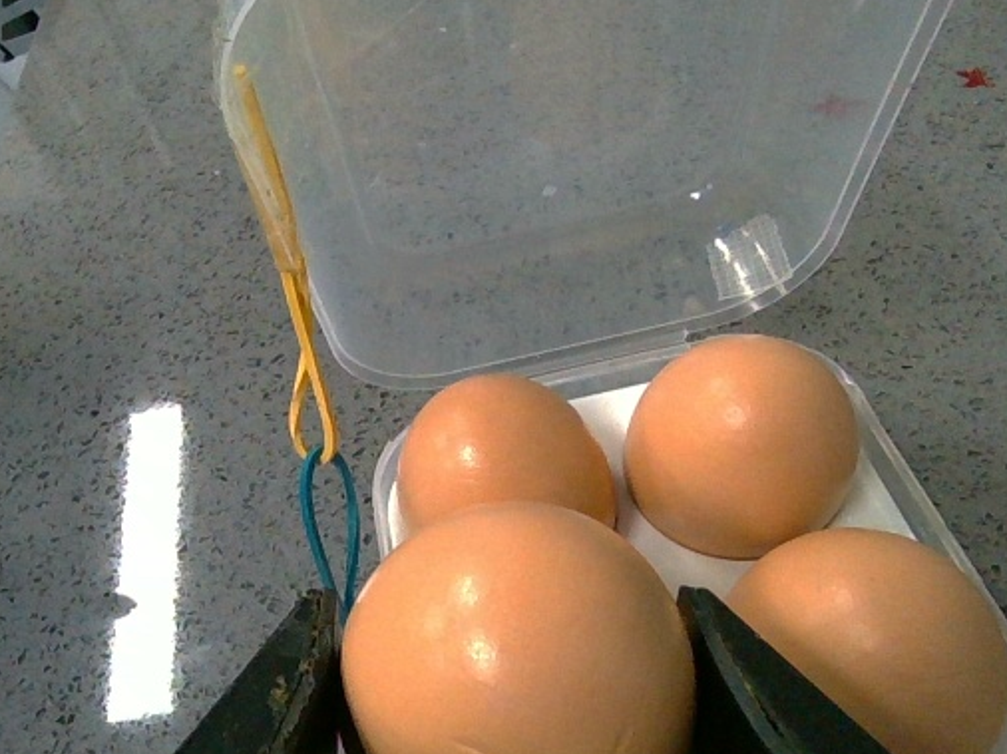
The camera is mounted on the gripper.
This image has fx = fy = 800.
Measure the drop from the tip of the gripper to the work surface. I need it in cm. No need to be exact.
about 8 cm
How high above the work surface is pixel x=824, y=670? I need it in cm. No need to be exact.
about 6 cm
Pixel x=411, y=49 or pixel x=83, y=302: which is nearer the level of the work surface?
pixel x=83, y=302
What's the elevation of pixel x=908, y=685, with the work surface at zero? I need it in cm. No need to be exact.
about 6 cm
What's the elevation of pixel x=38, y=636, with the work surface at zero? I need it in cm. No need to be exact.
about 0 cm
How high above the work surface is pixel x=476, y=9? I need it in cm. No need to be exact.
about 12 cm
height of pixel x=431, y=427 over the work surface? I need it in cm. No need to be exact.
about 6 cm
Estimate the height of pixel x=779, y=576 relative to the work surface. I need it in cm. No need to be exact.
about 5 cm
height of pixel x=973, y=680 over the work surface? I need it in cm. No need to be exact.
about 6 cm
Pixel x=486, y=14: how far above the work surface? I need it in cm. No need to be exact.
about 11 cm
